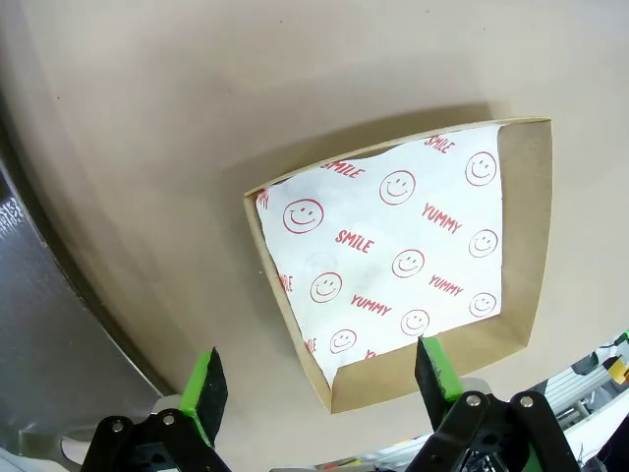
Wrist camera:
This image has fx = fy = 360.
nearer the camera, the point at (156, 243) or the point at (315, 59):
The point at (315, 59)
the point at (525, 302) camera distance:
18.4cm
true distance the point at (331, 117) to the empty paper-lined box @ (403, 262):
8.4cm
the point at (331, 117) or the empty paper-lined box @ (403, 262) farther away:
The empty paper-lined box @ (403, 262)
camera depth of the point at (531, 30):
12.8cm
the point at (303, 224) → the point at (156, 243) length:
7.2cm
